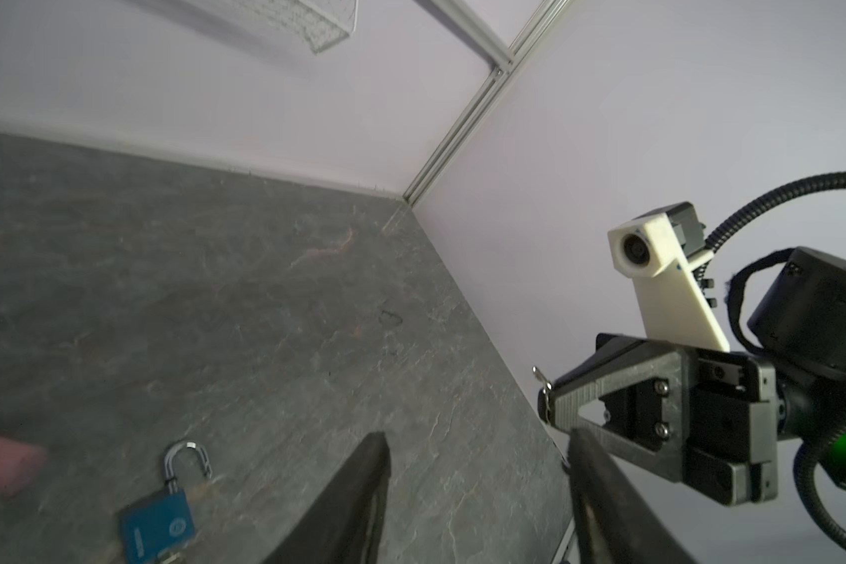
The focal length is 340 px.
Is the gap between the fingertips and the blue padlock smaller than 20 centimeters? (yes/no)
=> No
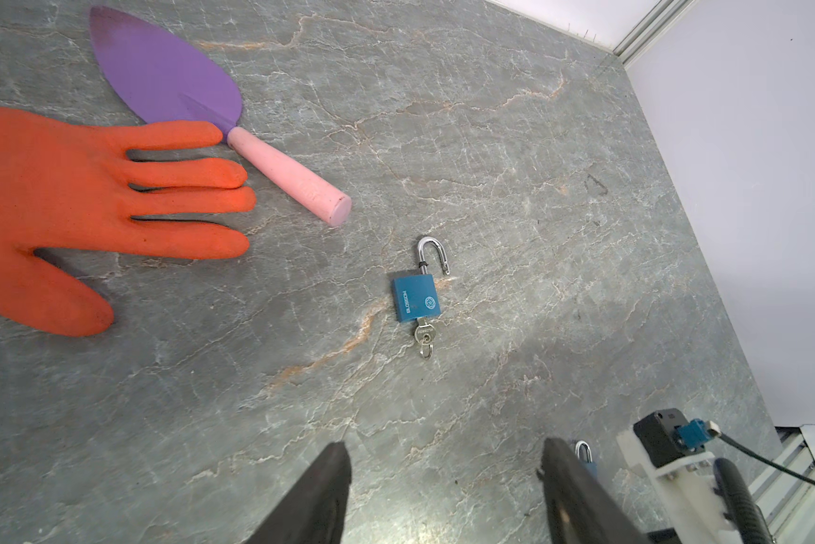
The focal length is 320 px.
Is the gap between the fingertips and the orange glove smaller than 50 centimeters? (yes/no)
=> Yes
